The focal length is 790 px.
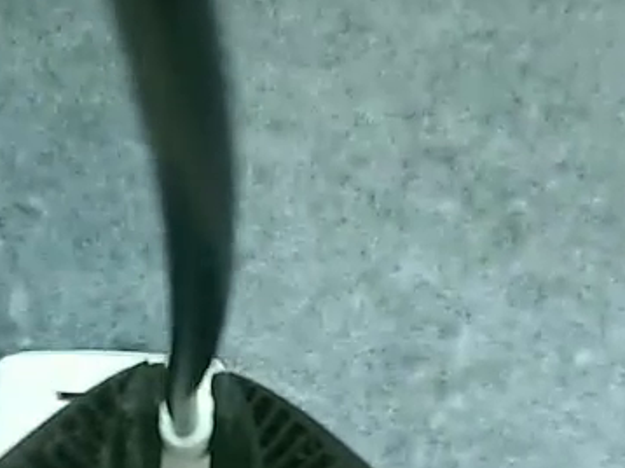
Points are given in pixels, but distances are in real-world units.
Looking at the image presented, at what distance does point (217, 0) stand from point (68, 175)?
2.18 inches

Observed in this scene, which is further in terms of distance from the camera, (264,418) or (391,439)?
(391,439)

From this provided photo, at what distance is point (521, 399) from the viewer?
7.16 inches

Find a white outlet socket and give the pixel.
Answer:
[48, 402]

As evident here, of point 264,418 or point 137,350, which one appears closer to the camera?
point 264,418

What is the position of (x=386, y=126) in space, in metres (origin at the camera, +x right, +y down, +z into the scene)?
(0.017, -0.025, 0.187)

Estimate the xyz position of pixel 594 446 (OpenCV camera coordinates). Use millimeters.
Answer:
(62, 47, 181)

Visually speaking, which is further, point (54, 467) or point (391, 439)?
point (391, 439)

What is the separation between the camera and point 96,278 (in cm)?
18.3

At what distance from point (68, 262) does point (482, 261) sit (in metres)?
0.097

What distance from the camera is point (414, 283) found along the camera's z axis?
18.4cm

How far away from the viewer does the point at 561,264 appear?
0.184 meters

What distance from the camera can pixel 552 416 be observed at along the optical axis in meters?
0.182

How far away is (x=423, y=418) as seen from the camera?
0.595 ft

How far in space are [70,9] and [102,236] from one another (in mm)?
56

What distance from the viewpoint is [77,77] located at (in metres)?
0.188

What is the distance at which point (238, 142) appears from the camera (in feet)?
0.612

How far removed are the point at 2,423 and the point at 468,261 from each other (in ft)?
0.357
